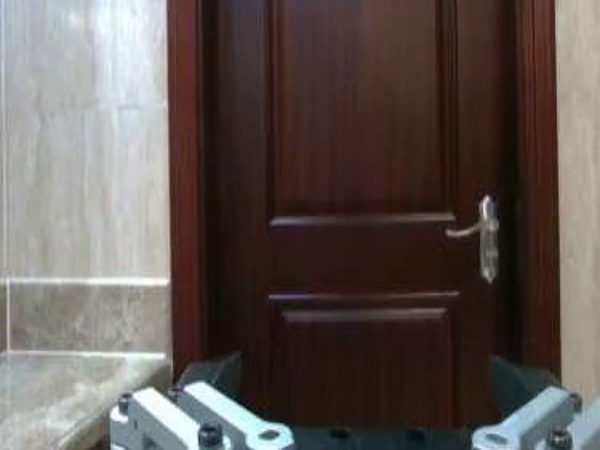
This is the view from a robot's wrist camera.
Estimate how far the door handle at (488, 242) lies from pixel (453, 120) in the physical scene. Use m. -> My estimate is 0.23 meters.
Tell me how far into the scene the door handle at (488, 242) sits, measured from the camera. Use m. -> Roughly 1.18 meters from the viewpoint.
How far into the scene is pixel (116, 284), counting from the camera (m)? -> Its depth is about 1.19 meters.
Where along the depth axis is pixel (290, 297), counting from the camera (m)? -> Estimated at 1.26 meters.
